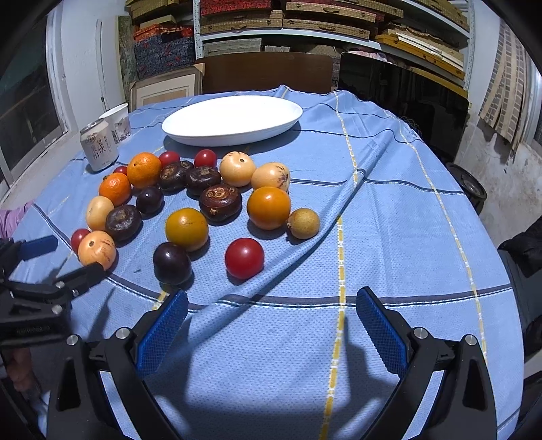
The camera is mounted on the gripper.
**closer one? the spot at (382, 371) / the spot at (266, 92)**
Looks like the spot at (382, 371).

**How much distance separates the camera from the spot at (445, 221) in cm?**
Somewhere near 19.3 centimeters.

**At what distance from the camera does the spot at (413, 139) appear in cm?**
33.7 centimeters, roughly.

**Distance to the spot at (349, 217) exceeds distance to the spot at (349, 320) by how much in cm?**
Around 6.8 centimeters deeper.

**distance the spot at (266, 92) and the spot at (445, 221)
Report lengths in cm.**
Roughly 60.2 centimeters.

